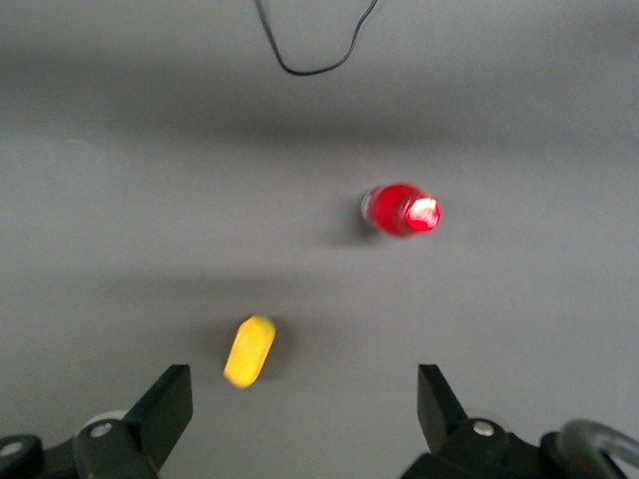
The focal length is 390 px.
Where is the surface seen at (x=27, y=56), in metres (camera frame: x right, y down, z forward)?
(-0.328, -0.203, 0.422)

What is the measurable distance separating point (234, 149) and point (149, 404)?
1.203 ft

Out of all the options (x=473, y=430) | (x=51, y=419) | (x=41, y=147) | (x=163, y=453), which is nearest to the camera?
(x=473, y=430)

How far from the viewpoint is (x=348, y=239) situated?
1.503ft

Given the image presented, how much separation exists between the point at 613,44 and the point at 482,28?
158 mm

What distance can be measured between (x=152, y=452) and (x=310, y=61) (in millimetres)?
420

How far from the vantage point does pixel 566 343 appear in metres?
0.485

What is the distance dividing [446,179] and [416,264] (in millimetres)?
108

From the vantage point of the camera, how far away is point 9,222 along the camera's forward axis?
43.9 centimetres

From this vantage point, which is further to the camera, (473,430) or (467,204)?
(467,204)

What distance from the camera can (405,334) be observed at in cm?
47.3

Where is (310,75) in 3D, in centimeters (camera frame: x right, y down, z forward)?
(-1.6, -18.8, 43.7)

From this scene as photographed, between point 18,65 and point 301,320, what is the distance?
1.403 ft

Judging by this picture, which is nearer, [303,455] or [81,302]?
[81,302]

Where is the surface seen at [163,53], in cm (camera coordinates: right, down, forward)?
(-18.0, -21.0, 42.8)

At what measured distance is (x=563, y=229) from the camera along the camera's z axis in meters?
0.469

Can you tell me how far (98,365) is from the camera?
1.505ft

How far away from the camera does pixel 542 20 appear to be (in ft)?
1.452

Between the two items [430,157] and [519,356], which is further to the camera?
[519,356]

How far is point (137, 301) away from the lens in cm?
45.4

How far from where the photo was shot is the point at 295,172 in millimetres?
447

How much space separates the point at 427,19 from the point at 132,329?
501mm

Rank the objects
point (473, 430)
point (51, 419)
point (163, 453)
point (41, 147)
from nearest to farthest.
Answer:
point (473, 430) < point (163, 453) < point (41, 147) < point (51, 419)
